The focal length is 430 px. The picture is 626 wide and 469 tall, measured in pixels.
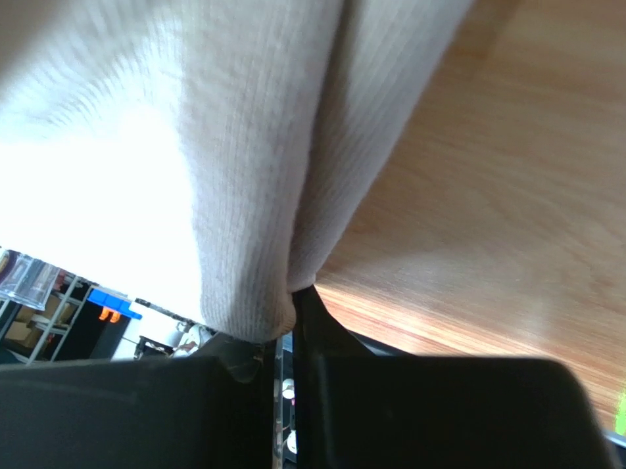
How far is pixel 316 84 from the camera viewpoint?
1.88 inches

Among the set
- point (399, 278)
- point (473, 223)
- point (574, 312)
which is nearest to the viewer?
point (473, 223)

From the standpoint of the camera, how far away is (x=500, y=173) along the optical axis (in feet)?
0.169

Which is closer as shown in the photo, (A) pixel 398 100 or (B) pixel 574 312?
(A) pixel 398 100

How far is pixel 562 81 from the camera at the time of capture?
3.6 cm

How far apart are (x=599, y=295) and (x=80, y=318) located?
4327 mm

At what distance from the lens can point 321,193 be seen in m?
0.069

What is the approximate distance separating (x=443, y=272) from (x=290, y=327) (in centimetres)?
3.6

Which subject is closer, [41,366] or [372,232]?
[41,366]

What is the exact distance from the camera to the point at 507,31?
0.111ft

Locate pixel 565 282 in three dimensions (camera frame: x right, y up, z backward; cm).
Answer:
(4.3, -0.8, -7.4)

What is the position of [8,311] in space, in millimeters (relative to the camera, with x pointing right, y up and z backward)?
(-2893, -728, -3844)

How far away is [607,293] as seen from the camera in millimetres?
72

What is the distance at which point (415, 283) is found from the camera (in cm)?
10.7

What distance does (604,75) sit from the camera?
0.113 feet

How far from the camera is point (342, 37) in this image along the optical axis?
0.137ft

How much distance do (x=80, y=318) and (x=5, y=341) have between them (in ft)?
2.703

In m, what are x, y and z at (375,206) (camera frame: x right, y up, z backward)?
(0.011, 0.005, -0.073)

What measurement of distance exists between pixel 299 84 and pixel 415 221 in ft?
0.113

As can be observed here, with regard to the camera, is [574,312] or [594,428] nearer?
[594,428]

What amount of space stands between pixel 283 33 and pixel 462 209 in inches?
1.43

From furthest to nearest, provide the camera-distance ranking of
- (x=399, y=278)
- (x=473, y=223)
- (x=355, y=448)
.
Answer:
(x=399, y=278) > (x=473, y=223) > (x=355, y=448)
